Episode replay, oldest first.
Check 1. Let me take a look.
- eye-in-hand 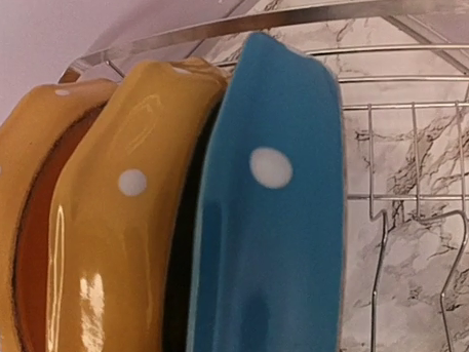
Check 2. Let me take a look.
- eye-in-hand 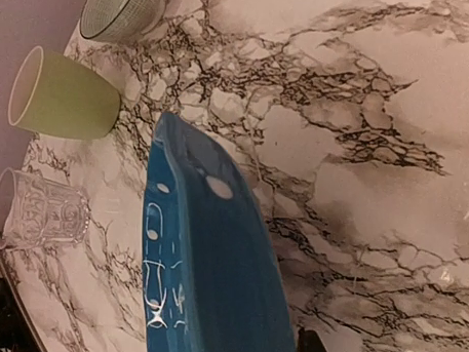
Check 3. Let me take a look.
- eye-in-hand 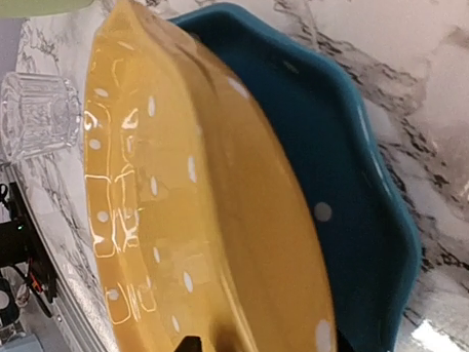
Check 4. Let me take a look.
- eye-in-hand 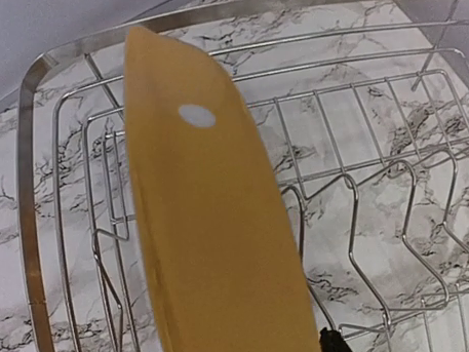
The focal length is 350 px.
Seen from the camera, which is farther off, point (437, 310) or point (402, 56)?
Point (402, 56).
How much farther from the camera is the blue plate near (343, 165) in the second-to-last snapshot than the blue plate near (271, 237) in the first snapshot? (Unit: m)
0.050 m.
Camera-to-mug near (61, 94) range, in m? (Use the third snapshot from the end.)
0.291 m.
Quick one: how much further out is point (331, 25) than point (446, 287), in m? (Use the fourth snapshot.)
0.067 m.
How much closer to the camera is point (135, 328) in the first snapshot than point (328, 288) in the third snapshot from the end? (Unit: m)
0.127 m.
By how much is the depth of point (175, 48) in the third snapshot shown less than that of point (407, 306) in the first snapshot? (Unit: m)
0.129 m.
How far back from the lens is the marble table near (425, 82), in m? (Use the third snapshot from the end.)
0.180 m.
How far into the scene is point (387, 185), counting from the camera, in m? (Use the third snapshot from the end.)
0.186 m.
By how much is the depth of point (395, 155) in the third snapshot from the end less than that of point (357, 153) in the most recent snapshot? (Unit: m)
0.076 m.
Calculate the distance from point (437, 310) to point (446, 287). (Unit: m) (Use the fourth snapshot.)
0.019 m.
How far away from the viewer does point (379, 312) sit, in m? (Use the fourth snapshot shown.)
0.229 m.
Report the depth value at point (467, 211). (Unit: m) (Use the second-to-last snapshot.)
0.093 m.
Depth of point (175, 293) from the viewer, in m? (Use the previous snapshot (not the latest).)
0.149 m.
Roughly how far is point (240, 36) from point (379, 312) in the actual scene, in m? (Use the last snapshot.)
0.252 m.
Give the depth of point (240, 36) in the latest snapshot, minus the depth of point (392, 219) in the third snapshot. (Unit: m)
0.195 m.
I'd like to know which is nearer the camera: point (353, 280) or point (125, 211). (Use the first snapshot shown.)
Point (125, 211).
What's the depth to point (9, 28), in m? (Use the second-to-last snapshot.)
0.428 m.
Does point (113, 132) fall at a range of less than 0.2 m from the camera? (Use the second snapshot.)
No.
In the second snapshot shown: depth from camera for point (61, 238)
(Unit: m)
0.343 m.
